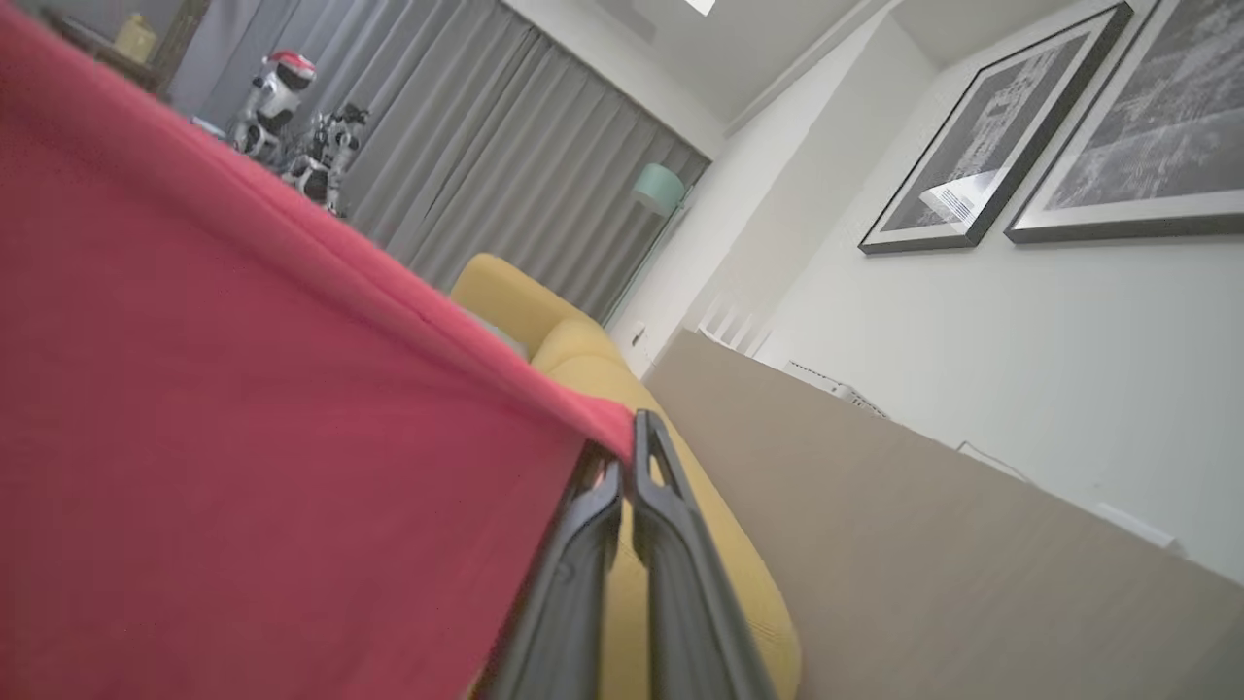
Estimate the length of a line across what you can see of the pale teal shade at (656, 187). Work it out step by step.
Real size ≈ 29.9 cm
Edge pixels: (638, 176), (679, 202)
Size in the image = √((679 - 638)² + (202 - 176)²) = 49 px
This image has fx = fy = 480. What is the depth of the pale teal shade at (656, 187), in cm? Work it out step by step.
Distance from the camera = focal length × real size / size in the image = 480 × 29.9 / 49 = 292.9 cm
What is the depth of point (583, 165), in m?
3.391
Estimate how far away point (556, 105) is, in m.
3.293
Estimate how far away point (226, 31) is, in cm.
283.7
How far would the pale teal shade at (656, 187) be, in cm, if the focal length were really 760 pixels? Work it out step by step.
Distance from the camera = focal length × real size / size in the image = 760 × 29.9 / 49 = 463.8 cm
